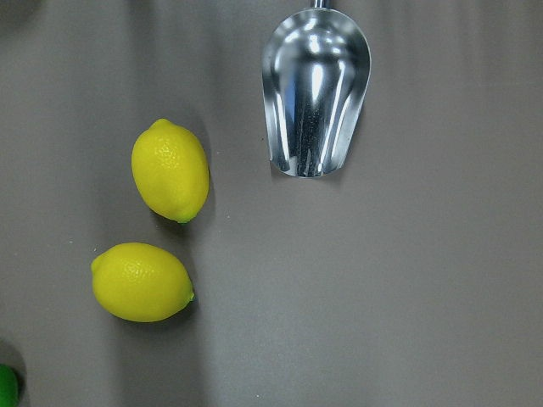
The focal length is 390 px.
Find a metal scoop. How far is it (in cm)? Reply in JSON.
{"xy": [316, 55], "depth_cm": 34.7}
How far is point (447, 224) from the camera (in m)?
0.393
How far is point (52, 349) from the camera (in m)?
0.390
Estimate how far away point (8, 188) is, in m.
0.383
